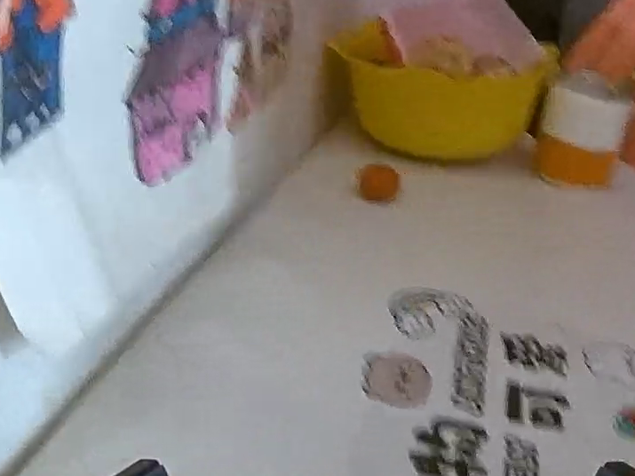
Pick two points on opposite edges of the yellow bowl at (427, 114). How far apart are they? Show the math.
Physical size: about 16.6 cm
Opposite edges: (351, 82), (535, 109)
Size in pixels = sqrt((535 - 351)^2 + (109 - 82)^2) = 186 px
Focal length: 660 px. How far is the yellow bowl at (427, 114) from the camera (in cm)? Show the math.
Depth = focal length * physical size / size in pixels = 660 * 16.6 / 186 = 58.9 cm
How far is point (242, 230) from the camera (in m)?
0.43
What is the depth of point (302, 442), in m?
0.27
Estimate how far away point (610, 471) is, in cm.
13.0
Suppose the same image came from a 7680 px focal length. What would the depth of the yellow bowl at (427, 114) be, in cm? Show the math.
Depth = focal length * physical size / size in pixels = 7680 * 16.6 / 186 = 685.4 cm
